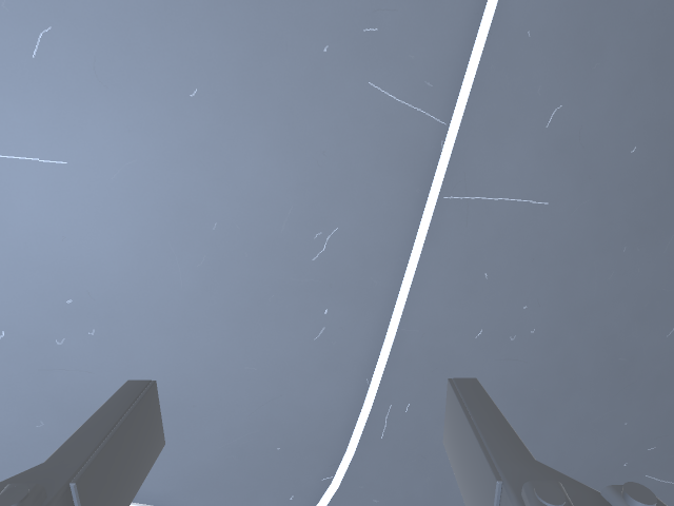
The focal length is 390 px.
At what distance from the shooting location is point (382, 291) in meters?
0.198

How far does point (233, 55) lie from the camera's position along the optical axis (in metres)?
0.161

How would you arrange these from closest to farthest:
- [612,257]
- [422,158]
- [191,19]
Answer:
[191,19] → [422,158] → [612,257]

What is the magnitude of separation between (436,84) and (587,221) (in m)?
0.117

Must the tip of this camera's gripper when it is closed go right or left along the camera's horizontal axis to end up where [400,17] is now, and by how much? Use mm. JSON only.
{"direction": "right", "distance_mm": 38}

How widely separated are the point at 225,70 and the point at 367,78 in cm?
6.1

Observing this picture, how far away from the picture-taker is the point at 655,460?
270 millimetres

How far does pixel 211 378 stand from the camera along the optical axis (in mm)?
189

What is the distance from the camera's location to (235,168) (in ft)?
0.559

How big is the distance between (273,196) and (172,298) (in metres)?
0.066

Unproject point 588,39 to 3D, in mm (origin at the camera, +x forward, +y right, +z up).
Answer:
(193, 126, 107)

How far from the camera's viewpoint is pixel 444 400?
221mm

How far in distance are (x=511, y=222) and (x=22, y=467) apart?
266 millimetres

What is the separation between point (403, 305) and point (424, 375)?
0.154ft

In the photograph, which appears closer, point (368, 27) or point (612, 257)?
point (368, 27)

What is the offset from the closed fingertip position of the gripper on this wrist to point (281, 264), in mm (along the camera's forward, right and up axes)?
(78, -17, 38)

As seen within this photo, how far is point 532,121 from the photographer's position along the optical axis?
0.643ft

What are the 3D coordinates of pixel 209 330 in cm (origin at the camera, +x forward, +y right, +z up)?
(18.3, -6.1, -3.7)

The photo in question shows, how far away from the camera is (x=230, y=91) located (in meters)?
0.163

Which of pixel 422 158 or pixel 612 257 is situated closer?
pixel 422 158

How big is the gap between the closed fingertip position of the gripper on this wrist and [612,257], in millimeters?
211

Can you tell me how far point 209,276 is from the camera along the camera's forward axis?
17.8 centimetres

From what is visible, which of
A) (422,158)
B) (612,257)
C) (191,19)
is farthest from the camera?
(612,257)

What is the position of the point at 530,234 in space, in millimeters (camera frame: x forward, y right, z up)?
(210, 105, 10)

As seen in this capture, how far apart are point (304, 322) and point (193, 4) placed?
0.145 meters
